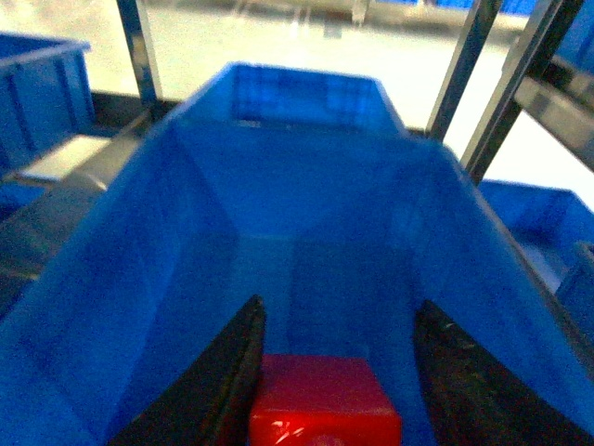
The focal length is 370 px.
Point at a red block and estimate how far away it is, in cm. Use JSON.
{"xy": [325, 404], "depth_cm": 7.7}
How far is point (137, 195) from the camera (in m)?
0.329
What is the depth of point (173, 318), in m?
0.396
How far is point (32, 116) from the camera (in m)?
0.673
